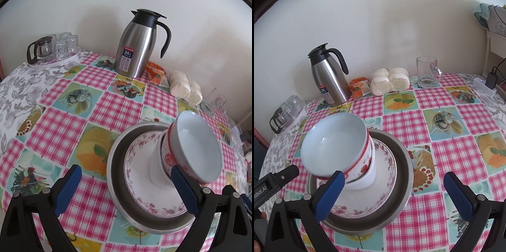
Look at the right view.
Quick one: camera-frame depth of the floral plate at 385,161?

Roughly 23.8 centimeters from the viewpoint.

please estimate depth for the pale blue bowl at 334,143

That's 19.2 centimeters.

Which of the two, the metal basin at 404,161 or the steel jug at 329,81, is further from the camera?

The steel jug sits farther back.

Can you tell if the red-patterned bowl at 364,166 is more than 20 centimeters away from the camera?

No

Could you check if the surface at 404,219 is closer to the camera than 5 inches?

No

